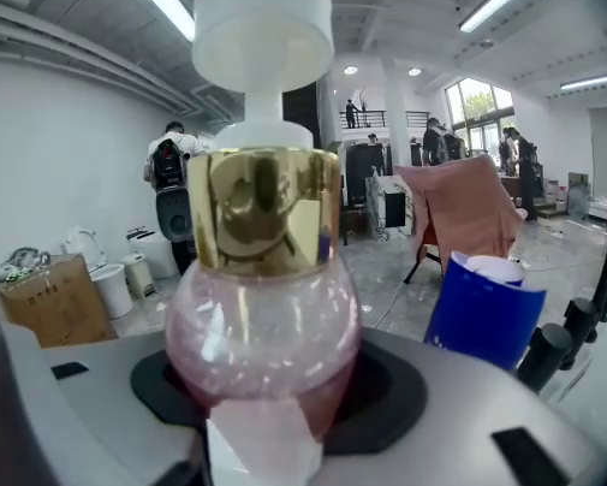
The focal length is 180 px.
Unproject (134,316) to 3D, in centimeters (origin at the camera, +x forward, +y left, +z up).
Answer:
(107.2, 136.8, -64.3)

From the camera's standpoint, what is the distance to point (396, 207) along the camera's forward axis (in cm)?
219.4

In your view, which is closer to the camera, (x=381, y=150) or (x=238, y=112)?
(x=381, y=150)

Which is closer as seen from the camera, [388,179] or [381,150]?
[388,179]

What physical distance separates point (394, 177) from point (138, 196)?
342.0 cm

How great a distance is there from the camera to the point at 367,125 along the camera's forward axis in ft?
23.374

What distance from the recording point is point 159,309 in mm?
1203

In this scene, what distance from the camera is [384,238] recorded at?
2.307 metres

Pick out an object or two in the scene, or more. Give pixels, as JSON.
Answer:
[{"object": "bottle", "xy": [260, 325]}]

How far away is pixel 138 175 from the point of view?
181.5cm

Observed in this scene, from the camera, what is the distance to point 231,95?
265.3 centimetres

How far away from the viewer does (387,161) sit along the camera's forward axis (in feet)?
8.979

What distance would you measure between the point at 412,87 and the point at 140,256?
10.254 meters

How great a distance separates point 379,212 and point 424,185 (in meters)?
1.407

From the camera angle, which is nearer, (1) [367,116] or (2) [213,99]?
(2) [213,99]

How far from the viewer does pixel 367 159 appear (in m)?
2.584

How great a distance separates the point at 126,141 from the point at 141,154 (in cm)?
30.2

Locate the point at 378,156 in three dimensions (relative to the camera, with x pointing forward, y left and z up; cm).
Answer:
(258.1, -118.0, 130.9)
